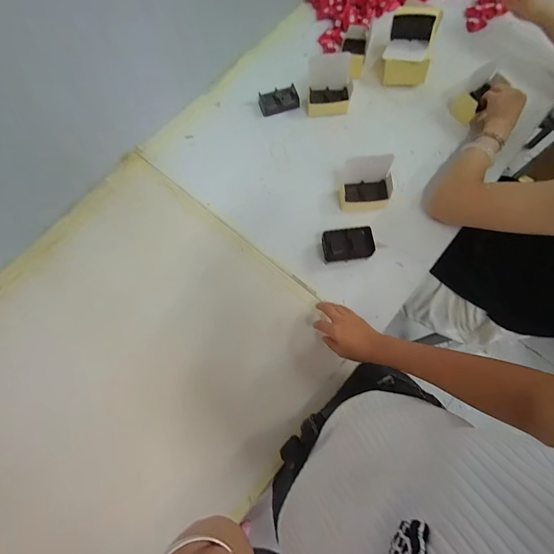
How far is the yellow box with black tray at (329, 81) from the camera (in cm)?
71.0
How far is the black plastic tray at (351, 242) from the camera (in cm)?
61.3
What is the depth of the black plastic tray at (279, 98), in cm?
73.5
